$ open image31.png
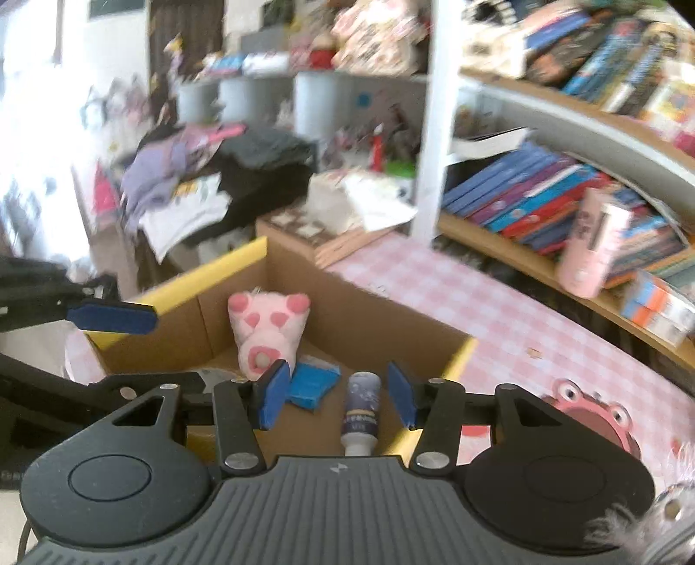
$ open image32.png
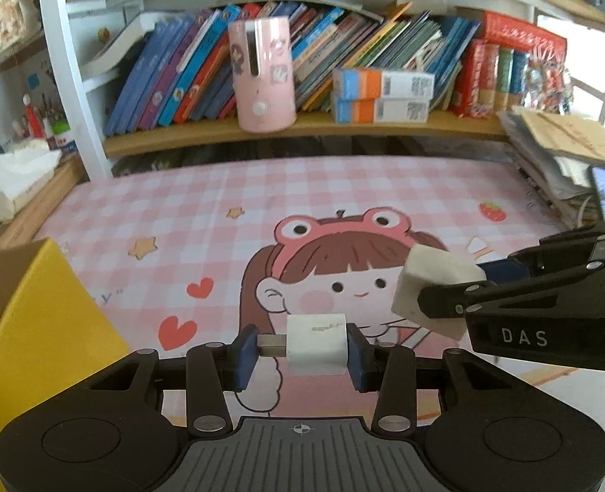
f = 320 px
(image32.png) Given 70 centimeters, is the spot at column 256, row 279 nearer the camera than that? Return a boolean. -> true
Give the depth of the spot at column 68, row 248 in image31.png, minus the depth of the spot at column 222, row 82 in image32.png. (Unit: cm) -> 135.9 centimeters
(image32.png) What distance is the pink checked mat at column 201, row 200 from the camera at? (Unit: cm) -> 36.9 centimeters
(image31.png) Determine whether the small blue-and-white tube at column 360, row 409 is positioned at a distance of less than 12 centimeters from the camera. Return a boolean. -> false
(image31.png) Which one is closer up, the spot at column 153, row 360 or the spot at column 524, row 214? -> the spot at column 153, row 360
